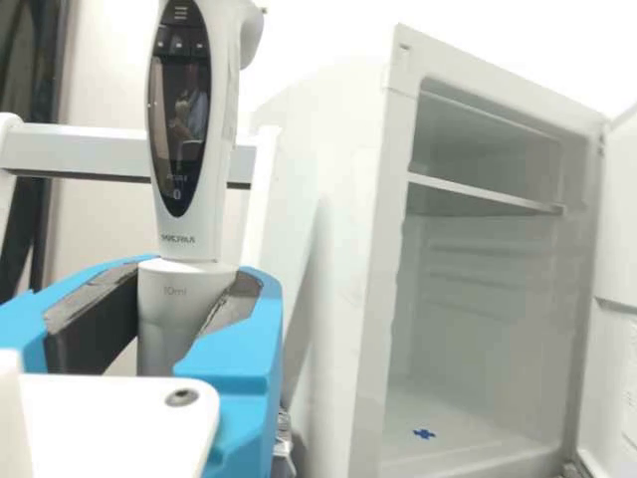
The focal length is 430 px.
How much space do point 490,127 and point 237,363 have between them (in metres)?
0.50

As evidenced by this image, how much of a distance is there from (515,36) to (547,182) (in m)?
0.25

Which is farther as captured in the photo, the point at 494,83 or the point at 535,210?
the point at 535,210

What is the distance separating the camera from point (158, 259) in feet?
0.40

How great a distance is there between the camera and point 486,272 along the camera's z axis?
619mm

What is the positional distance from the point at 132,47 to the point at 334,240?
3.677 ft

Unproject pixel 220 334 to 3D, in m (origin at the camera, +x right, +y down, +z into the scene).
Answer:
(-0.021, 0.020, 0.091)

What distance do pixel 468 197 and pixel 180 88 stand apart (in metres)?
0.41

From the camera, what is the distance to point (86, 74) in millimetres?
1234

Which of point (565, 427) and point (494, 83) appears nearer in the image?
point (494, 83)

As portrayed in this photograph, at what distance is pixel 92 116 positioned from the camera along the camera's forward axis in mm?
1227

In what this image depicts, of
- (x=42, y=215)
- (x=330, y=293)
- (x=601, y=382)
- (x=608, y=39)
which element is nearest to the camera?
(x=330, y=293)

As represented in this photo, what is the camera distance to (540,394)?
0.53 metres

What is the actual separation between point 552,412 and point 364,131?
0.40m

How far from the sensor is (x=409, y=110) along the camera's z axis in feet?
1.24

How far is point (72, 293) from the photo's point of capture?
0.10 m

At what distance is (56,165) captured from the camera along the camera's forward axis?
0.42 meters

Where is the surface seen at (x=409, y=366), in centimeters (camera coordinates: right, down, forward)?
(14.6, 21.6, 73.0)

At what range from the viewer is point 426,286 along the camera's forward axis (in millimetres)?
715

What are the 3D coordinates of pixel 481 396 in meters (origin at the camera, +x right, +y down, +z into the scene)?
(0.216, 0.216, 0.596)

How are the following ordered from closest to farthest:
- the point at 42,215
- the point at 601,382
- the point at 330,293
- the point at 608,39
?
the point at 330,293, the point at 601,382, the point at 608,39, the point at 42,215

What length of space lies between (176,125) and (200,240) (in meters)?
0.03

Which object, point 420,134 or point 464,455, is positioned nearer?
point 464,455
